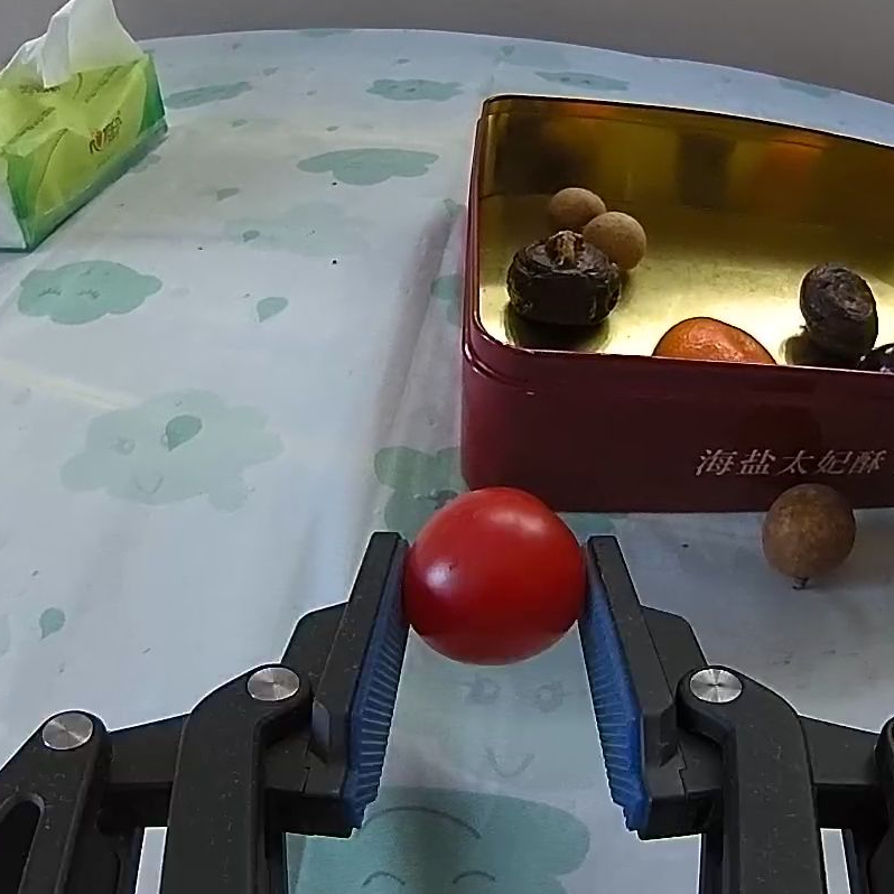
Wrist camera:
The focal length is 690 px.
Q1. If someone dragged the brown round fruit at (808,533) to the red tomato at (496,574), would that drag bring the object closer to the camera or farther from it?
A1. Closer

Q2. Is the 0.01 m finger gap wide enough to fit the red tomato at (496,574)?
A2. Nope

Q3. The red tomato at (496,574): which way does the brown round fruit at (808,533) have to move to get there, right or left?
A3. Left

